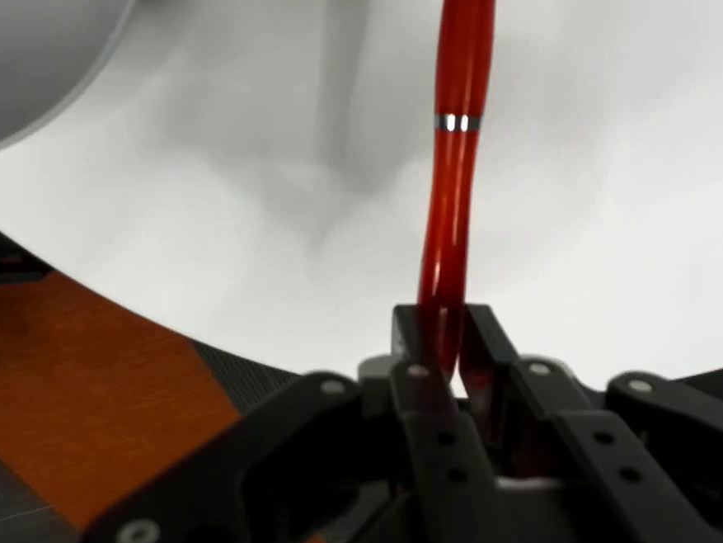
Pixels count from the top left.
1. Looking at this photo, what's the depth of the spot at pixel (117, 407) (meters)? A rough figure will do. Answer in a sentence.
That's 1.35 m.
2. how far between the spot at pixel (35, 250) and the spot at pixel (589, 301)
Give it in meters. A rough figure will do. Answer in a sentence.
That's roughly 0.25 m.
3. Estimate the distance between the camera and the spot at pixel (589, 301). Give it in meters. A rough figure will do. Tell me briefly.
0.29 m or so.
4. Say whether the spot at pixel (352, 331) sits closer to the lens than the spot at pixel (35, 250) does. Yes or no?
No.
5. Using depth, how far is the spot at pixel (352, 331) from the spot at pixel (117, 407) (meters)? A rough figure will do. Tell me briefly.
About 1.23 m, straight-line.
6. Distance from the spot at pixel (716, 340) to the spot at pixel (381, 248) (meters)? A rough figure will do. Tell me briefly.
About 0.17 m apart.
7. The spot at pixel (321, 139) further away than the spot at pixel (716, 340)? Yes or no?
No.
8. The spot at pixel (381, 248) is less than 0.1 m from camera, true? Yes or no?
No.
